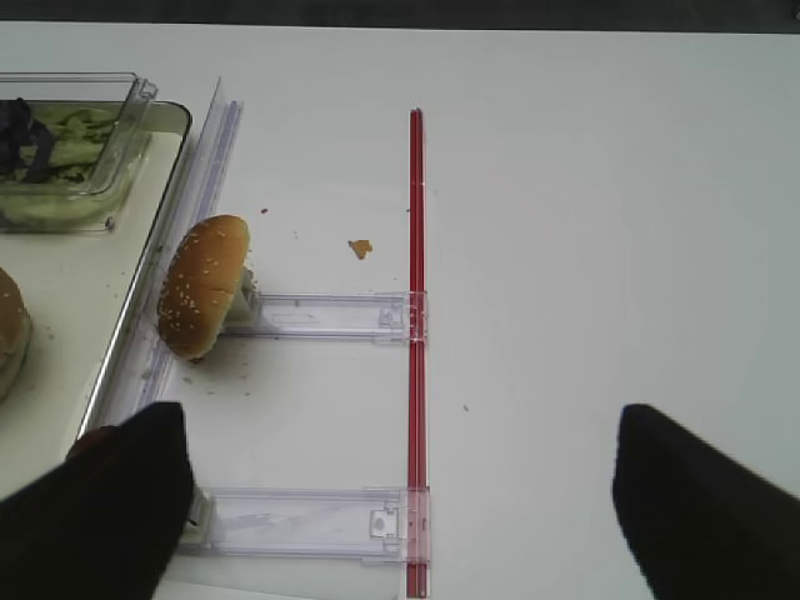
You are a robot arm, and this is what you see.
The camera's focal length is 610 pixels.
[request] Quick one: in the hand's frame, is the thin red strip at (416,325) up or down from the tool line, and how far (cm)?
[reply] 10.3 down
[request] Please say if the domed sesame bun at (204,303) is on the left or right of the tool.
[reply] left
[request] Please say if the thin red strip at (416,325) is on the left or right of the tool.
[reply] right
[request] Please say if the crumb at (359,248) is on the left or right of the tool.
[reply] left
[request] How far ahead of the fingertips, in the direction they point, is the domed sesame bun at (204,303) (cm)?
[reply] 20.2
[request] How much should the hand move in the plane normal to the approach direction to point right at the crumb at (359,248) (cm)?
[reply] 3.0 left / 6.9 down
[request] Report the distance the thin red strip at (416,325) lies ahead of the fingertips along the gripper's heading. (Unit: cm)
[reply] 26.8
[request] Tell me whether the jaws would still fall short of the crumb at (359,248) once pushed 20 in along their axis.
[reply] No.
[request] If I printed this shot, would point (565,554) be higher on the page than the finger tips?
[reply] No.
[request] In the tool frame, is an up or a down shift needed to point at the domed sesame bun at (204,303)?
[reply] down
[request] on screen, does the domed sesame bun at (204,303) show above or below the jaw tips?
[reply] Above.
